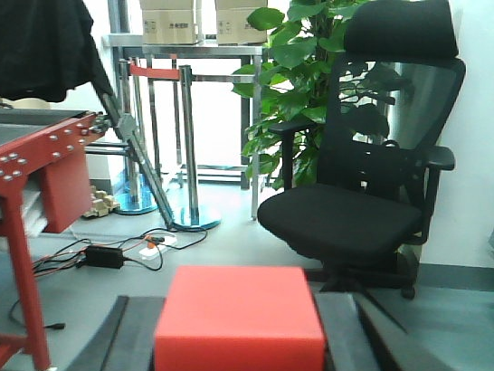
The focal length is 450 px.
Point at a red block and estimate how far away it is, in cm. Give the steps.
Location: (240, 335)
Edge pixels: (155, 350), (323, 350)
Size in pixels = 323 − 155 = 168 px
Physical size ≈ 3.3 cm
Depth = focal length × physical size / size in pixels = 450 × 3.3 / 168 = 8.8 cm
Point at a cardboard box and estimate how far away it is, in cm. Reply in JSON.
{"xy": [234, 31], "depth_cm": 233.1}
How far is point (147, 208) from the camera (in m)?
2.83
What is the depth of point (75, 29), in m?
1.42
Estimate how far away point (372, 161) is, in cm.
181.6
